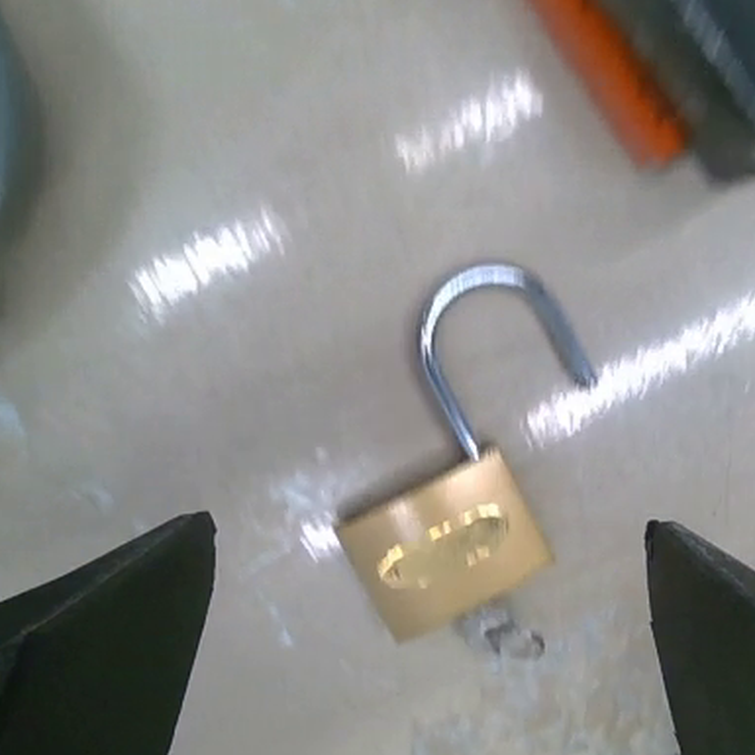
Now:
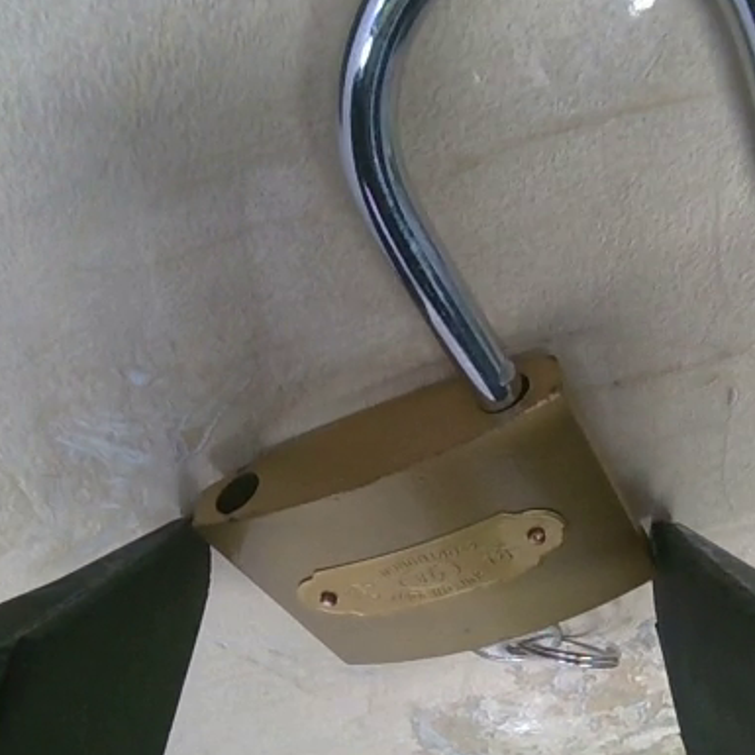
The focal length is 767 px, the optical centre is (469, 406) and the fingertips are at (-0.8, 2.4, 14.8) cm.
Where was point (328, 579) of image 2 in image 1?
[395, 557]
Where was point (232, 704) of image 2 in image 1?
[295, 725]
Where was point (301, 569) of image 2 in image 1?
[381, 550]
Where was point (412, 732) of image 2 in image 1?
out of view
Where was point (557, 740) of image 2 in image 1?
out of view
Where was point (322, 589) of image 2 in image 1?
[391, 564]
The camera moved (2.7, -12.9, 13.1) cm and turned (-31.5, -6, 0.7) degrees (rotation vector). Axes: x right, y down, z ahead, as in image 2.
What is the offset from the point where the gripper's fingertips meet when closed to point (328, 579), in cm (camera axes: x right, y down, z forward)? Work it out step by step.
In image 1: (395, 557)
Lens distortion: small
Corrected for the turn = (395, 557) rotated by (31.5, 6, -0.7) degrees = (475, 122)
Disparity in y = 122 − 579 = -457 px
Pixels from centre = 122 − 406 = -284 px
Depth = (focal length × move down − pixels from centre × move ahead) / disparity = (767 × (-12.9) − (-284) × 13.1) / (-457) = (-9894.3 − (-3720.4)) / (-457) = -6173.9 / (-457) = 13.5 cm
Right of the camera = (x − centre x) × depth / focal length = (328 − 469) × 13.5 / 767 = -2.5 cm
Down from the camera = (y − centre y) × depth / focal length = (579 − 406) × 13.5 / 767 = 3.0 cm
Offset = (right, down, depth) − fingertips = (-2.5, 3.0, 13.5) − (-0.8, 2.4, 14.8) = (-1.7, 0.6, -1.3) cm
Would closing now pinch that exact spot? yes
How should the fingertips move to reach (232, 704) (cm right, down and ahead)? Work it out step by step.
In image 1: (295, 725)
Lens distortion: small
Corrected for the turn = (295, 725) rotated by (31.5, 6, -0.7) degrees = (389, 285)
Disparity in y = 285 − 704 = -419 px
Pixels from centre = 285 − 406 = -121 px
Depth = (focal length × move down − pixels from centre × move ahead) / disparity = (767 × (-12.9) − (-121) × 13.1) / (-419) = (-9894.3 − (-1585.1)) / (-419) = -8309.2 / (-419) = 19.8 cm
Right of the camera = (x − centre x) × depth / focal length = (232 − 469) × 19.8 / 767 = -6.1 cm
Down from the camera = (y − centre y) × depth / focal length = (704 − 406) × 19.8 / 767 = 7.7 cm
Offset = (right, down, depth) − fingertips = (-6.1, 7.7, 19.8) − (-0.8, 2.4, 14.8) = (-5.3, 5.3, 5.0) cm
Would closing now pinch that exact spot? no
